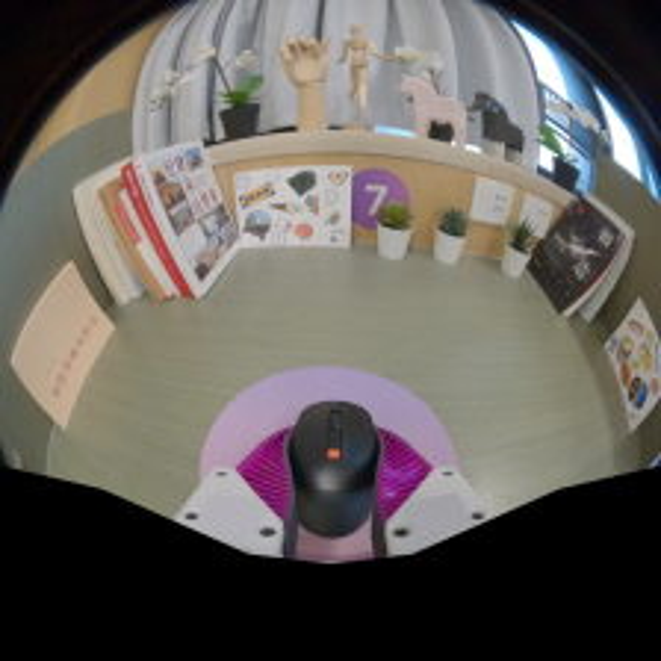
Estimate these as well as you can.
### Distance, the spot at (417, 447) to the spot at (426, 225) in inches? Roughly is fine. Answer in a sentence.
It comes to 15 inches.

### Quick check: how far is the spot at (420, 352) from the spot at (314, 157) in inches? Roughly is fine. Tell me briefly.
About 14 inches.

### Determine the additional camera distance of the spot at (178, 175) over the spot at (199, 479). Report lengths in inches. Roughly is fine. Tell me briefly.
About 4 inches.

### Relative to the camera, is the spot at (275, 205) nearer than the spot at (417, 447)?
No

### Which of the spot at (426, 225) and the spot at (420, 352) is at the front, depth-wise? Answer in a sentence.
The nearer one is the spot at (420, 352).

